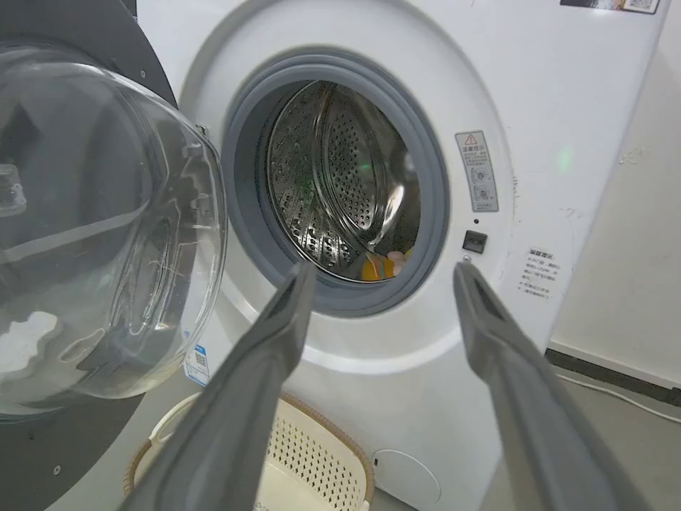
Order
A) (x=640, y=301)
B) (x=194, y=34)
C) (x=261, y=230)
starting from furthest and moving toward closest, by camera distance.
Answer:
1. (x=640, y=301)
2. (x=261, y=230)
3. (x=194, y=34)

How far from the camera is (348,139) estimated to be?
0.803m

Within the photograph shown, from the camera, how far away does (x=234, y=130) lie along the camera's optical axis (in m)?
0.485

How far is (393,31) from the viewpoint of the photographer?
331 millimetres

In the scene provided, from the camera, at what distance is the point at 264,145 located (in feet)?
1.816

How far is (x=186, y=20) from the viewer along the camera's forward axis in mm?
447

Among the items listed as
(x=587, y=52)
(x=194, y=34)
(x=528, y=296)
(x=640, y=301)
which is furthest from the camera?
(x=640, y=301)

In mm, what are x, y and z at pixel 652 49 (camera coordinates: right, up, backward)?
(226, 151, -221)

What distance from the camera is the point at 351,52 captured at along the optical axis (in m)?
0.364

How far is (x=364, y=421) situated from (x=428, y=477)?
0.122 metres

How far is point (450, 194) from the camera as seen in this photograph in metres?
0.361

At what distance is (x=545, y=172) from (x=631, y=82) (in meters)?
0.088

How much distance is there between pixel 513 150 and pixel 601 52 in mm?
95

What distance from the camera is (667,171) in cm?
62.6

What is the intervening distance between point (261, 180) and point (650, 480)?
36.02 inches

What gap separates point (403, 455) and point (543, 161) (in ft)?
1.461

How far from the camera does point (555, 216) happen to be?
0.293m

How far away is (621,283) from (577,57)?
70.2 cm

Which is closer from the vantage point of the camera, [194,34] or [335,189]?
[194,34]

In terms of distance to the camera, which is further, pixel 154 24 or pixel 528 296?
pixel 154 24

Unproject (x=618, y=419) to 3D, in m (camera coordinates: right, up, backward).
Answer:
(0.635, -0.377, -0.720)

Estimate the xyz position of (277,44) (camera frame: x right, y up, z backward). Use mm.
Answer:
(-72, 245, -406)
